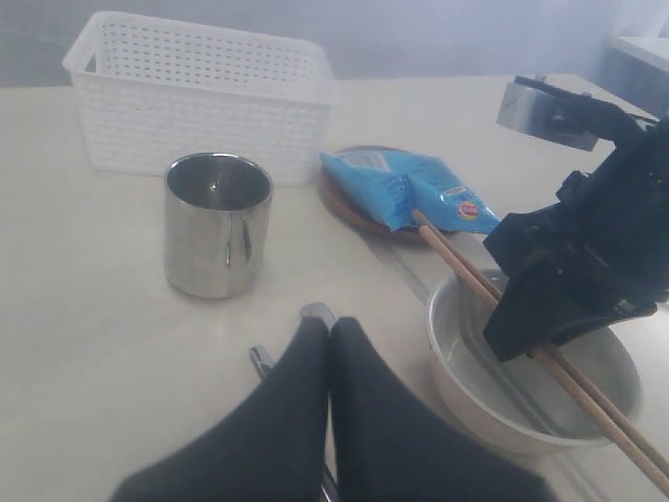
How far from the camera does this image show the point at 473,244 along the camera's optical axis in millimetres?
478

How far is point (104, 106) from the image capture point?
1.369 feet

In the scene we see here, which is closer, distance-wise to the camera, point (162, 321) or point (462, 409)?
point (462, 409)

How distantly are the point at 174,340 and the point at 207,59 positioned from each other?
1.140 ft

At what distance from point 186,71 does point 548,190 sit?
42.9 cm

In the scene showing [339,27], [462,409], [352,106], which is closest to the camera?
[462,409]

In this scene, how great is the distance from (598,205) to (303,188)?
29.0cm

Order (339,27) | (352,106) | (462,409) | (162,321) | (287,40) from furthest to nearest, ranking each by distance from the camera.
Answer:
(339,27), (352,106), (287,40), (162,321), (462,409)

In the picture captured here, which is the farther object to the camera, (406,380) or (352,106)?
(352,106)

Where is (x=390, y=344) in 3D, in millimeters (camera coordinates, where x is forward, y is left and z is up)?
(358, -40, -81)

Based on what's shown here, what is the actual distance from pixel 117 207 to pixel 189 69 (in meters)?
0.211

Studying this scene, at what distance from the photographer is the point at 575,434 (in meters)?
0.308

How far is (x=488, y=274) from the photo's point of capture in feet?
1.150

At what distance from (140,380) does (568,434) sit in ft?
0.837

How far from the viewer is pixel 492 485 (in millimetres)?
52

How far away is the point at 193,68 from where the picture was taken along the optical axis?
22.21 inches

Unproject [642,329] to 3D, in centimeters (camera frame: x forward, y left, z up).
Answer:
(42.7, -25.4, -8.3)

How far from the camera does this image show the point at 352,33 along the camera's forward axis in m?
0.837

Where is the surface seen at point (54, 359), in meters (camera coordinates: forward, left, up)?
(0.301, 0.161, -0.076)

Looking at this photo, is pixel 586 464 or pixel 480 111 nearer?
pixel 586 464

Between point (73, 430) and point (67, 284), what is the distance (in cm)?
11.1

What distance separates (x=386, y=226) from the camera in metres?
0.443

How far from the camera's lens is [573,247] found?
26.9 cm
